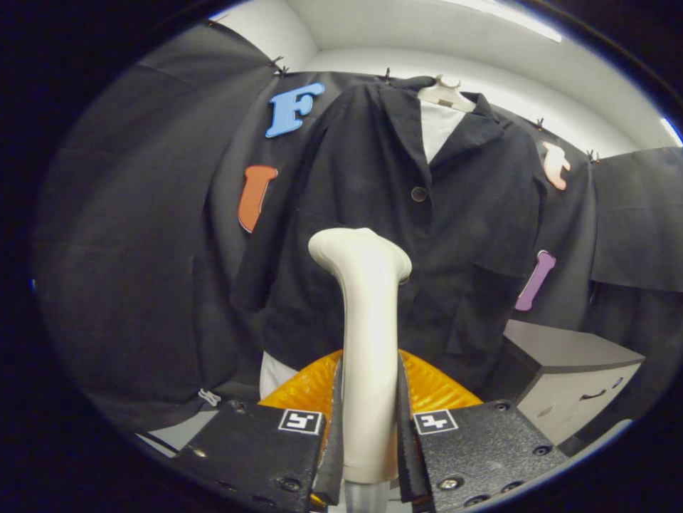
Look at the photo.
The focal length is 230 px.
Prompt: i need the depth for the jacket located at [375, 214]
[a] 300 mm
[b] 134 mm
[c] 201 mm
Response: a

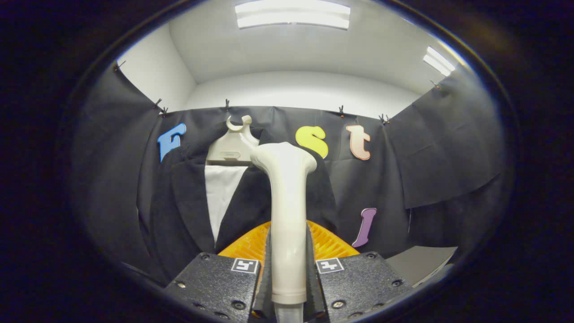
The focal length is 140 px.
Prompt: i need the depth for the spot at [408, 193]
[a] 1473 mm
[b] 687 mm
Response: b

